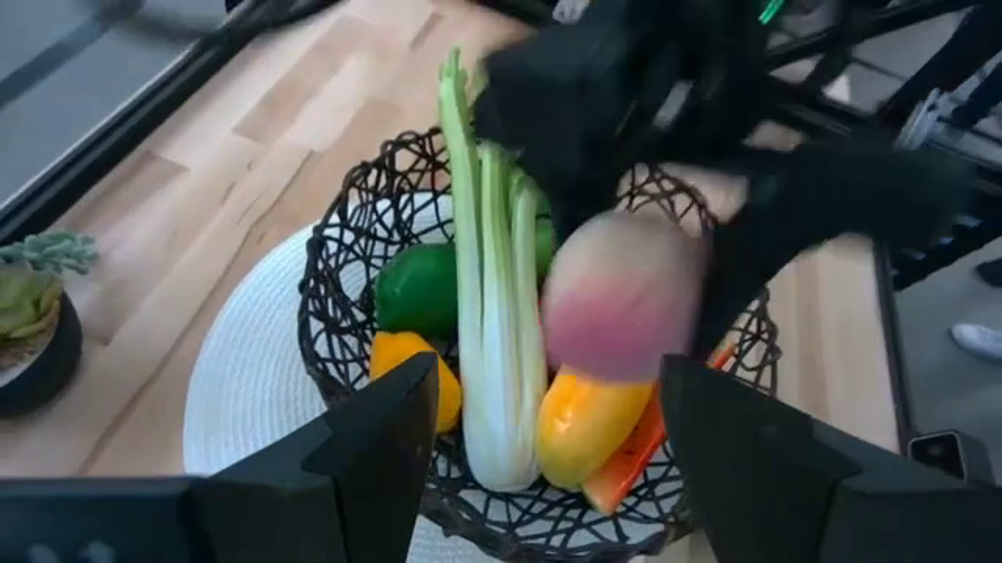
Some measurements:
the depth at the green celery stalk?
(1) 320mm (2) 636mm
Answer:
(1)
Does the pink fruit measure less than 80mm from side to side?
(1) No (2) Yes
Answer:
(2)
Which of these is closer to the viewer: the pink fruit or the basket?
(1) the basket (2) the pink fruit
Answer:
(2)
